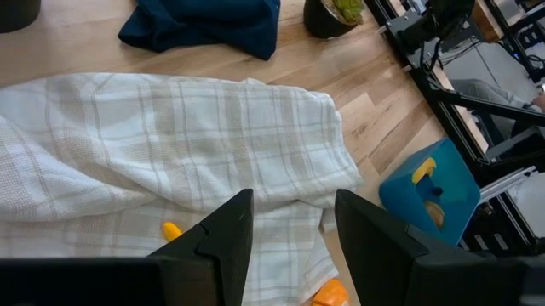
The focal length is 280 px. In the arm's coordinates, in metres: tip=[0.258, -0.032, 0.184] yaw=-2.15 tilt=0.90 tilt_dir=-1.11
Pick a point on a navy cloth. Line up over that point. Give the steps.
Navy cloth: at (169, 24)
Where the gripper would land: (175, 242)
Gap right in the image ~ -0.046 m
Gap up in the image ~ 0.221 m
Image right, in the arm's axes = (cos(yaw), sin(yaw)) = (cos(-2.15), sin(-2.15)) = (-0.547, -0.837)
Image up, in the arm's axes = (-sin(yaw), cos(yaw)) = (0.837, -0.547)
Move = gap right * image right + gap up * image up = -0.046 * (-0.547, -0.837) + 0.221 * (0.837, -0.547) = (0.210, -0.082) m
New position = tip + move = (0.258, -0.032) + (0.210, -0.082) = (0.468, -0.114) m
Distance to move = sqrt(0.210**2 + (-0.082)**2) = 0.225 m
Lined up before moving (within 0.02 m)? 0.225 >= 0.02, so no
